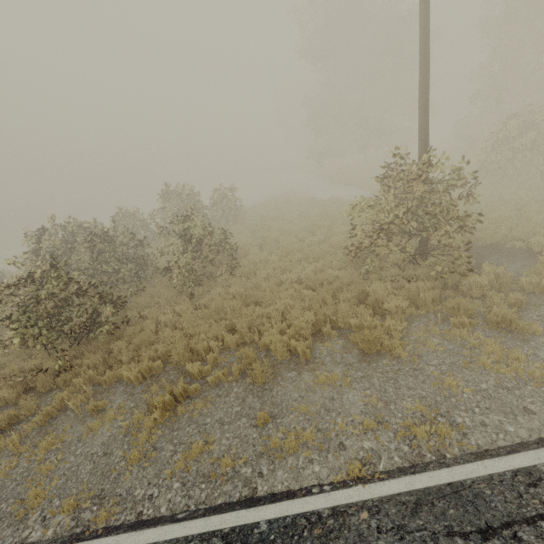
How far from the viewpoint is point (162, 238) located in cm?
1033

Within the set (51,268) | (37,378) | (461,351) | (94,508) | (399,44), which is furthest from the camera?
(399,44)

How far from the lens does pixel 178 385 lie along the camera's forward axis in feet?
19.1

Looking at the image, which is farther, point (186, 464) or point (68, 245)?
point (68, 245)

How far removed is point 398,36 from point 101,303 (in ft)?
104

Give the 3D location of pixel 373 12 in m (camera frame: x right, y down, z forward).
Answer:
(8.82, -22.54, 23.61)

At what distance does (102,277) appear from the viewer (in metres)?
10.9

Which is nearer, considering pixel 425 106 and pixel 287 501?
pixel 287 501

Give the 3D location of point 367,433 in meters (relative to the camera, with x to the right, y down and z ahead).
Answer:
(1.54, 2.62, 4.39)

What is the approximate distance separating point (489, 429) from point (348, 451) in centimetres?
209

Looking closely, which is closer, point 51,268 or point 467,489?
point 467,489

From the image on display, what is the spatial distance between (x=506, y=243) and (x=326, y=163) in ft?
114

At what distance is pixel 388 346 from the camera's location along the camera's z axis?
5895 mm

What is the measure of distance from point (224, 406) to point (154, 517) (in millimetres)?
1907

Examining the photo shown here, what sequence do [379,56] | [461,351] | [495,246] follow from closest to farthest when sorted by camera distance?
[461,351] < [495,246] < [379,56]

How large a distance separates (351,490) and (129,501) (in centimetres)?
338

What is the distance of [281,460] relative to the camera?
4293 millimetres

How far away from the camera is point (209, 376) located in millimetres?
6348

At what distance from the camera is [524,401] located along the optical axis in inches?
170

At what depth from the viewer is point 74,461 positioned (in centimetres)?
507
